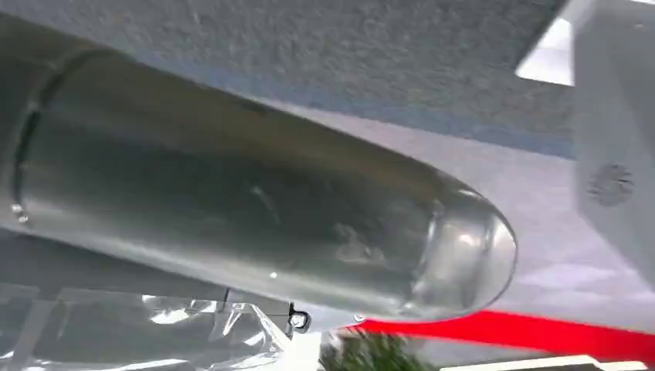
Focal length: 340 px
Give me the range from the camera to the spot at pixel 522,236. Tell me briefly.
The spot at pixel 522,236 has a depth from the camera of 2.06 m.
